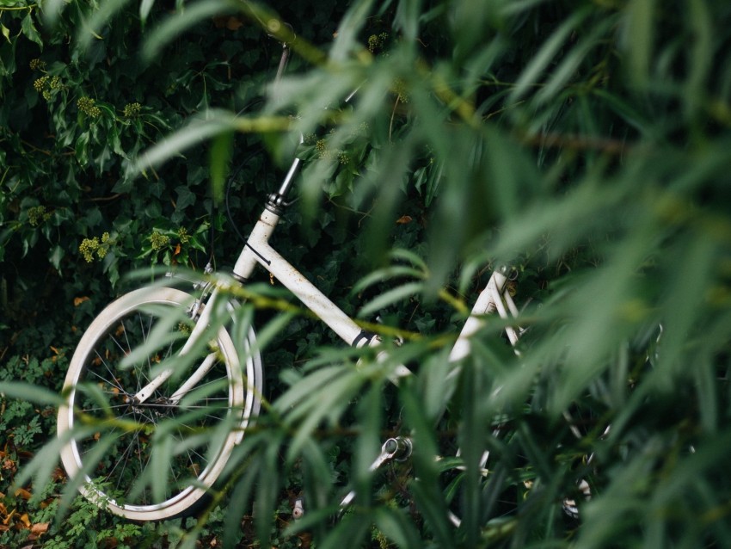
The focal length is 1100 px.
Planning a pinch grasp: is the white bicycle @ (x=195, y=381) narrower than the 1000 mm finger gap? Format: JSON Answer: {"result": true}
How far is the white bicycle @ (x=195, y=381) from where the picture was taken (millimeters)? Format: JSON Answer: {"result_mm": 2498}
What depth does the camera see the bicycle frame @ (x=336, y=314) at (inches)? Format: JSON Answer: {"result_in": 93.9}
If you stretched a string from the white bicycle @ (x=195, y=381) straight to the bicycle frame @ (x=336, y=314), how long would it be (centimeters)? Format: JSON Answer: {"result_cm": 37.5}
